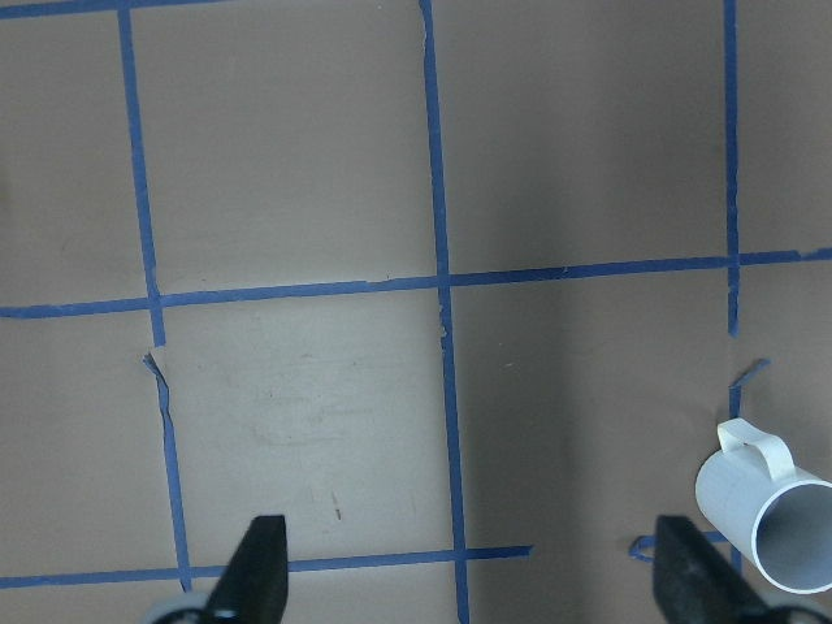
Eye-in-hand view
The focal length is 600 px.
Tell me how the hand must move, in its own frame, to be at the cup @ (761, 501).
right 0.229 meters, down 0.105 meters, forward 0.260 meters

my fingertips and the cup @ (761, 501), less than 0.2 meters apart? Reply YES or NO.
NO

